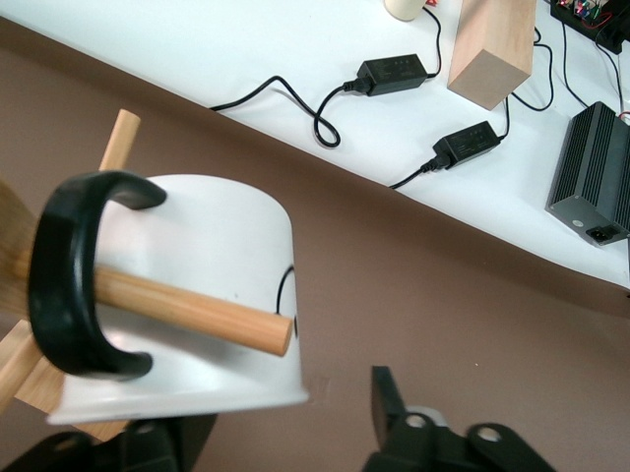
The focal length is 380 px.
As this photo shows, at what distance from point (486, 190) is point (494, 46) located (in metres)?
0.222

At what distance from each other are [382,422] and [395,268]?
1.236 feet

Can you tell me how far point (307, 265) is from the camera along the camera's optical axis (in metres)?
0.457

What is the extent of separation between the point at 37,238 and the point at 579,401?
65.2 cm

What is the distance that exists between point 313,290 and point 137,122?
301mm

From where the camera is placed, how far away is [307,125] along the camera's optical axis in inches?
20.98

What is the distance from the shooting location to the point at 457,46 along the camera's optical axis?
680 mm

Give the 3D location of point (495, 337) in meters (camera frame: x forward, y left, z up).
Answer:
(0.512, -0.239, -0.132)

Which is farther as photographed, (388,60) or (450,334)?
(388,60)

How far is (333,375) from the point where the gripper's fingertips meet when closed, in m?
0.277

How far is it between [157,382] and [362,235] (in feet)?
1.330

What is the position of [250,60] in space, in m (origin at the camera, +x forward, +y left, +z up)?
(0.537, 0.096, 0.254)

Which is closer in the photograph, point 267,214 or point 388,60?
point 267,214

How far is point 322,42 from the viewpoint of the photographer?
0.592 metres

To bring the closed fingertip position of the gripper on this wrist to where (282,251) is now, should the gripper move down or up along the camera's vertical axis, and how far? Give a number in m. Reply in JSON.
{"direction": "up", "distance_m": 0.058}

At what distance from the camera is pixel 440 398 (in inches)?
18.04

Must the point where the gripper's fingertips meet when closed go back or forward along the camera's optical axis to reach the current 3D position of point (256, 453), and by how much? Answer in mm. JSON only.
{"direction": "forward", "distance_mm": 211}

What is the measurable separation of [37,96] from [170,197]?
1.397 ft

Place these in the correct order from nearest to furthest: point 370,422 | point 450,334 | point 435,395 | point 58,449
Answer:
point 58,449 < point 370,422 < point 435,395 < point 450,334

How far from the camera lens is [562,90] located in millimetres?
770

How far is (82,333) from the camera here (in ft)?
0.267

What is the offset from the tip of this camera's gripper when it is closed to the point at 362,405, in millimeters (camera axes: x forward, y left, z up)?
(261, -60, -123)

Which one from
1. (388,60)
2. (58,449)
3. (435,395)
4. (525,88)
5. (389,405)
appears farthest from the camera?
(525,88)

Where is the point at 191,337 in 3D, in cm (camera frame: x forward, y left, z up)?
(11.0, 3.7, -2.8)

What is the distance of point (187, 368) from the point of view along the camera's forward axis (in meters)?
0.108

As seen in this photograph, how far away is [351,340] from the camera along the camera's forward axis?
0.445 metres
